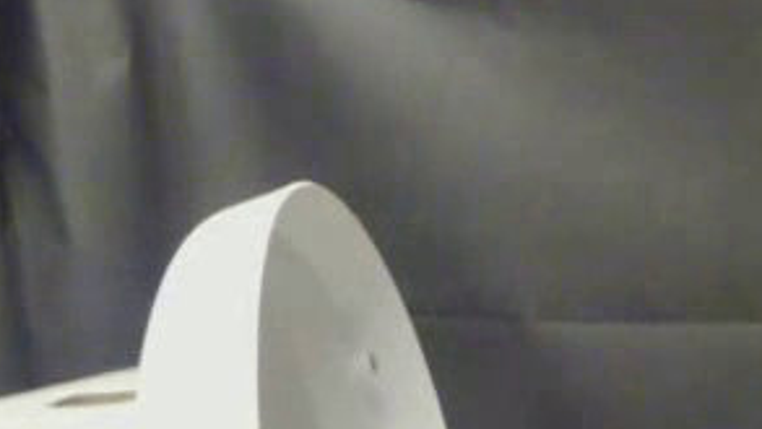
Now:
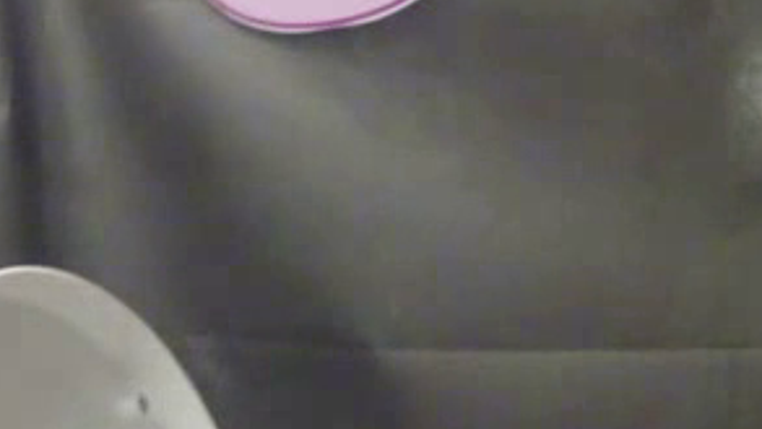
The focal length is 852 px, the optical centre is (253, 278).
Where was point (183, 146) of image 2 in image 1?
[317, 106]
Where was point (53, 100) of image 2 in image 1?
[172, 54]
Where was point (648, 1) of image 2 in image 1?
out of view
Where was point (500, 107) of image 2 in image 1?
[654, 73]
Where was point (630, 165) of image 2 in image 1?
out of view
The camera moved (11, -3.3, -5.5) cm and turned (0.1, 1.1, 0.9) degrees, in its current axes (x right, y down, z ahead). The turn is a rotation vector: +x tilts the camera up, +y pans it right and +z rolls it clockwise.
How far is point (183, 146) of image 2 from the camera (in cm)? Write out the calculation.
Same point in image 1: (317, 106)
Lens distortion: too large to triangulate
Depth ≈ 82.0 cm
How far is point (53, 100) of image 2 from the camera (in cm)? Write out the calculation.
Same point in image 1: (172, 54)
Lens distortion: too large to triangulate
Depth ≈ 84.2 cm
